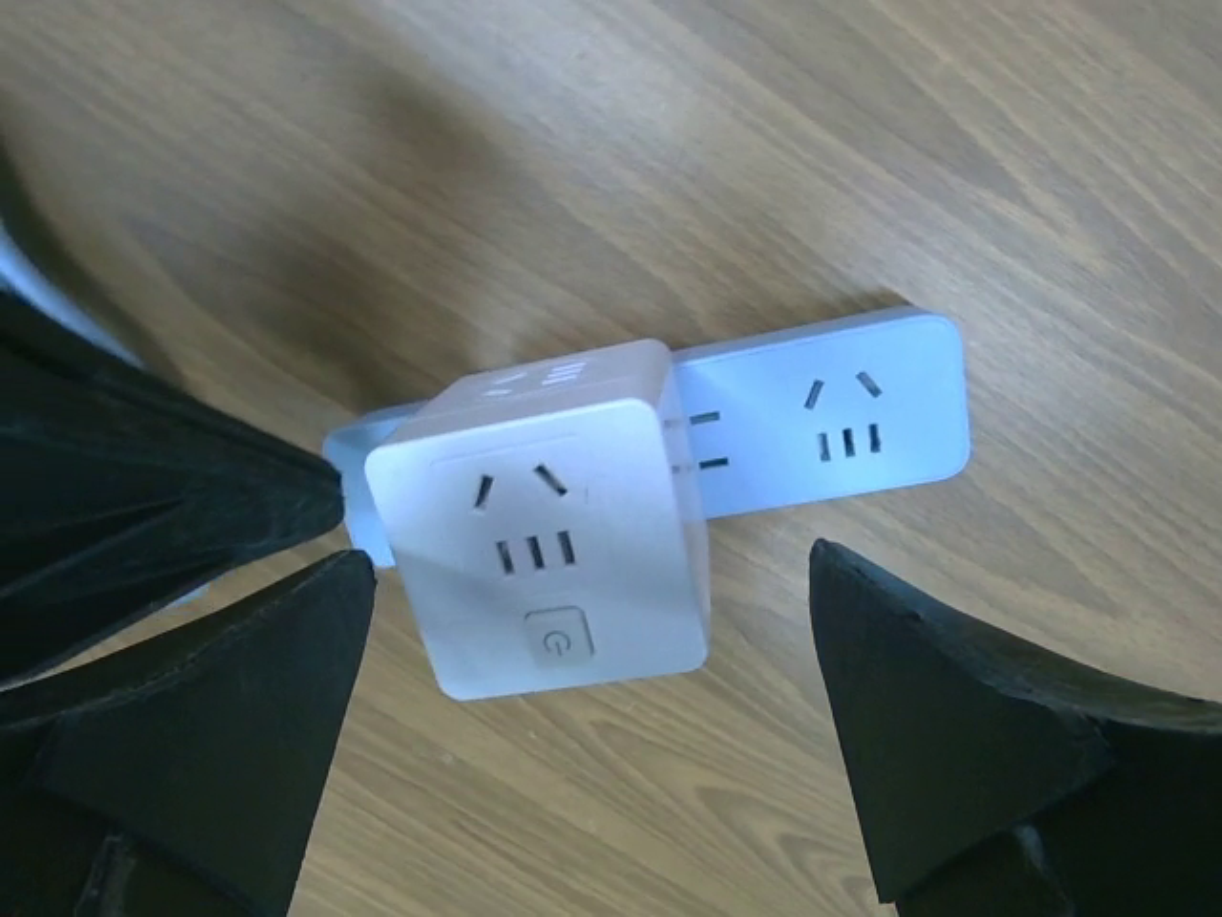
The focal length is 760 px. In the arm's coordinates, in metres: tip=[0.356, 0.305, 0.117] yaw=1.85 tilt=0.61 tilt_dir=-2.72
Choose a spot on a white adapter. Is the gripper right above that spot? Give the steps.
White adapter: at (537, 495)
Where the gripper would land: (588, 561)
Error right in the picture: about -0.008 m
Error up in the picture: about 0.015 m
Picture right, in the arm's axes = (cos(yaw), sin(yaw)) = (cos(1.85), sin(1.85)) = (-0.276, 0.961)
Picture up, in the arm's axes = (-sin(yaw), cos(yaw)) = (-0.961, -0.276)
Move = error right * picture right + error up * picture up = -0.008 * (-0.276, 0.961) + 0.015 * (-0.961, -0.276) = (-0.012, -0.012) m
New position = tip + move = (0.356, 0.305) + (-0.012, -0.012) = (0.344, 0.293) m
Length of the move = sqrt((-0.012)^2 + (-0.012)^2) = 0.017 m
Lined up (within 0.02 m)? 0.017 < 0.02, so yes
